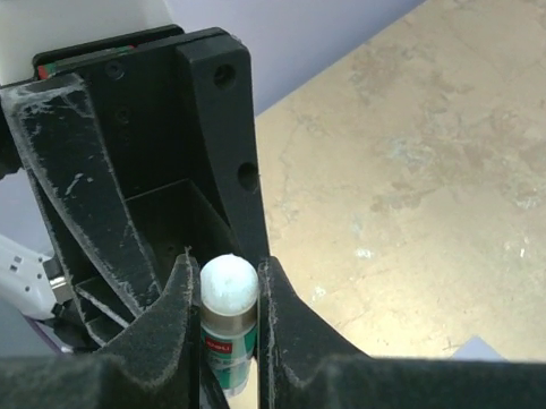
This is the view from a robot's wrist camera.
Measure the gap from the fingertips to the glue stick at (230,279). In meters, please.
0.017
